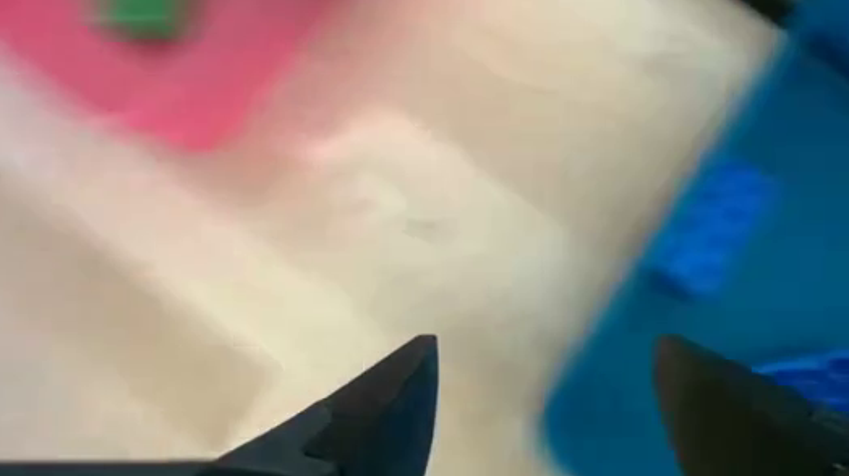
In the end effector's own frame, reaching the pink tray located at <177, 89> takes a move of 0.16 m left, 0.05 m up and 0.17 m forward.
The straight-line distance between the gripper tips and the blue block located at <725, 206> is 0.16 m.
